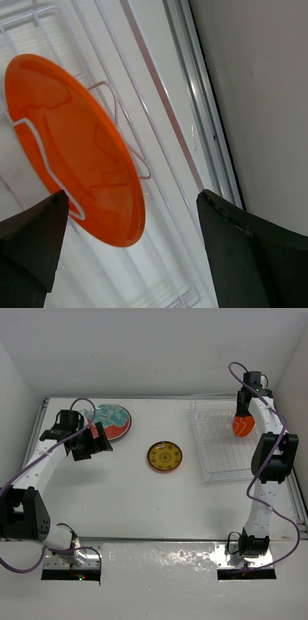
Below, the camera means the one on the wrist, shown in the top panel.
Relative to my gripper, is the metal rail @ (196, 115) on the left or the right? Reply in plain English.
The metal rail @ (196, 115) lies to the gripper's right.
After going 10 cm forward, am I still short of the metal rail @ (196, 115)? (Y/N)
Y
